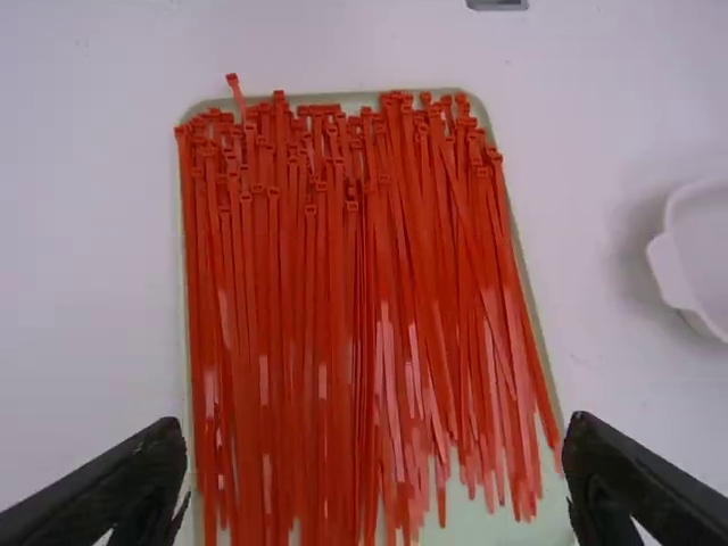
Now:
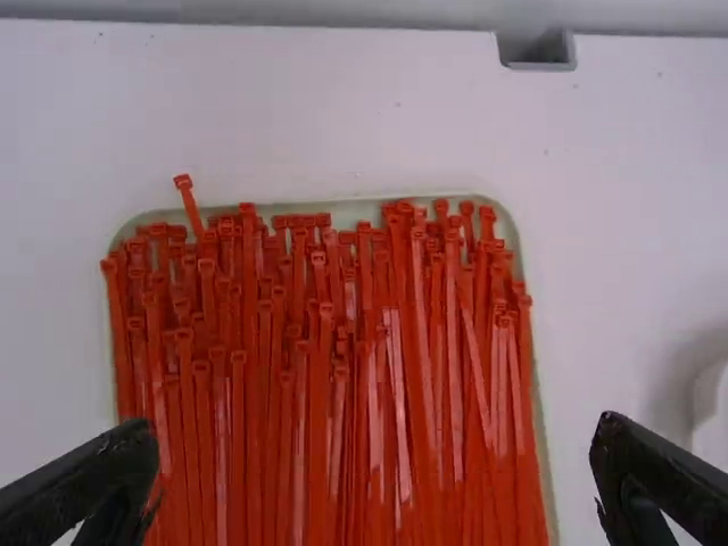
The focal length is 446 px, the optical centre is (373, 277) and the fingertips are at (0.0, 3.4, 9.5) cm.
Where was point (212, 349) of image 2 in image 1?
[253, 185]
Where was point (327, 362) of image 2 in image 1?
[341, 199]
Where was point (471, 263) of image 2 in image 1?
[451, 135]
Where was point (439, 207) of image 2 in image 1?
[424, 96]
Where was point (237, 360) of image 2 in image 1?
[272, 194]
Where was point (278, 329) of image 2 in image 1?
[303, 178]
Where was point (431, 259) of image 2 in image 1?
[419, 130]
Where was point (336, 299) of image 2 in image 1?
[346, 159]
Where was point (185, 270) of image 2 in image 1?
[234, 140]
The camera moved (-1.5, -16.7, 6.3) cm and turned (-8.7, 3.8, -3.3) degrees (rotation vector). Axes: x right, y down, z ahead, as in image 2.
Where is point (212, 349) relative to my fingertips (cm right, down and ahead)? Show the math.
In image 1: (253, 185)
Lens distortion: small
Without the rotation = (253, 185) rotated by (8.7, -3.8, 3.3) degrees = (222, 101)
Shift in y = 101 - 349 = -248 px
Pixels from centre = 101 - 277 = -176 px
Depth = (focal length * move down - pixels from centre * move ahead) / shift = (446 * (-16.7) - (-176) * 6.3) / (-248) = (-7448.2 - (-1108.8)) / (-248) = -6339.4 / (-248) = 25.6 cm
Right of the camera = (x - centre x) * depth / focal length = (212 - 373) * 25.6 / 446 = -9.2 cm
Down from the camera = (y - centre y) * depth / focal length = (349 - 277) * 25.6 / 446 = 4.1 cm
Offset = (right, down, depth) - fingertips = (-9.2, 4.1, 25.6) - (0.0, 3.4, 9.5) = (-9.2, 0.7, 16.1) cm
Is that point where the fingertips would close? no
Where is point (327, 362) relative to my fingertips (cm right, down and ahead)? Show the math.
In image 1: (341, 199)
Lens distortion: small
Without the rotation = (341, 199) rotated by (8.7, -3.8, 3.3) degrees = (316, 123)
Shift in y = 123 - 362 = -239 px
Pixels from centre = 123 - 277 = -154 px
Depth = (focal length * move down - pixels from centre * move ahead) / shift = (446 * (-16.7) - (-154) * 6.3) / (-239) = (-7448.2 - (-970.2)) / (-239) = -6478 / (-239) = 27.1 cm
Right of the camera = (x - centre x) * depth / focal length = (327 - 373) * 27.1 / 446 = -2.8 cm
Down from the camera = (y - centre y) * depth / focal length = (362 - 277) * 27.1 / 446 = 5.2 cm
Offset = (right, down, depth) - fingertips = (-2.8, 5.2, 27.1) - (0.0, 3.4, 9.5) = (-2.8, 1.8, 17.6) cm
Is that point where the fingertips would close? no
